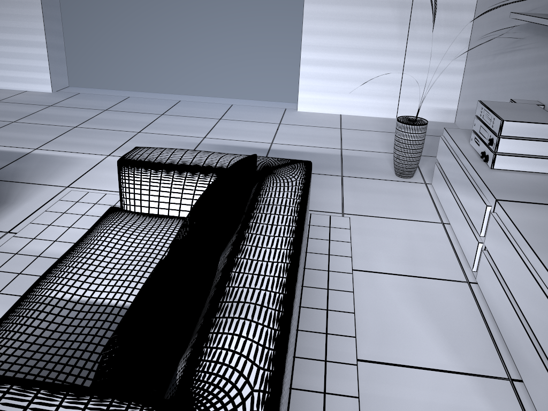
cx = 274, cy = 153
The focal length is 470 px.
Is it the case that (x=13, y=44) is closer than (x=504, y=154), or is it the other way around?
(x=504, y=154)

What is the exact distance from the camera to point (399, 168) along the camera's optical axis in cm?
345

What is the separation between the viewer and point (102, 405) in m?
0.93

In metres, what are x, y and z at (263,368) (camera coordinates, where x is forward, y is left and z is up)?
(1.04, 0.02, -0.47)

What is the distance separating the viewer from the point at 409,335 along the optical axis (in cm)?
194

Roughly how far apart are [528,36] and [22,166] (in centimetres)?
371

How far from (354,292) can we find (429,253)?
1.93ft

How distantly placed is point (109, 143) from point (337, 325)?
2.69m

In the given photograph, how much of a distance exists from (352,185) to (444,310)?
1.35 meters

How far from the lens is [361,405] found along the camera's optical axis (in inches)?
63.3

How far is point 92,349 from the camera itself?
1.40 meters

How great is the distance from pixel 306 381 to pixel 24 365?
3.03 ft

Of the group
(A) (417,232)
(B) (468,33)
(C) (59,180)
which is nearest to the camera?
(A) (417,232)

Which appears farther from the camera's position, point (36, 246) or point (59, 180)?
point (59, 180)

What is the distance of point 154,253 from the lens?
74.1 inches

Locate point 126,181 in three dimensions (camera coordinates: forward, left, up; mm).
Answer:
(2162, 678, -129)

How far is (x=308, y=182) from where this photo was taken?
2016 mm

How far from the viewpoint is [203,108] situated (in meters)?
5.07

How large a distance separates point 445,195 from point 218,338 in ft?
7.18

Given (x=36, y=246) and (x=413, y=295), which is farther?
(x=36, y=246)

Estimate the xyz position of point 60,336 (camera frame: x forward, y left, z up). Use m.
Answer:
(1.44, 0.65, -0.56)

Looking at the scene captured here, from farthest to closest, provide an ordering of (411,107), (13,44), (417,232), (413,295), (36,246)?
(13,44) > (411,107) > (417,232) > (36,246) > (413,295)

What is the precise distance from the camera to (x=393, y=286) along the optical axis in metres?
2.25
